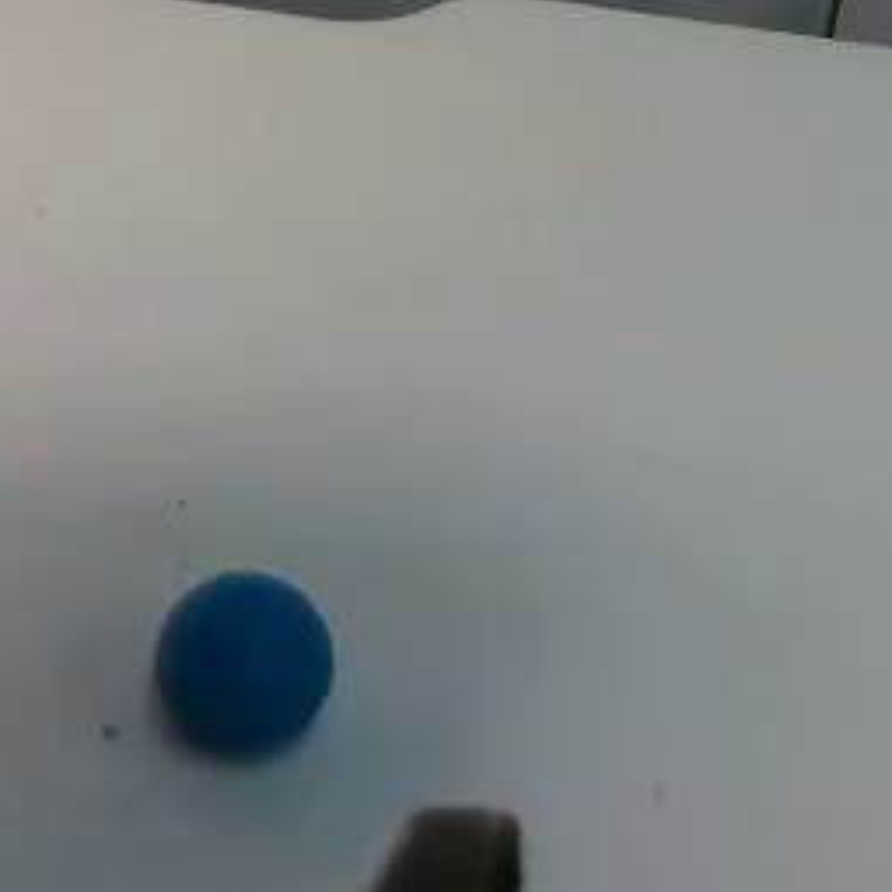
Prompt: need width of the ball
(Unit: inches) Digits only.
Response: 1.7

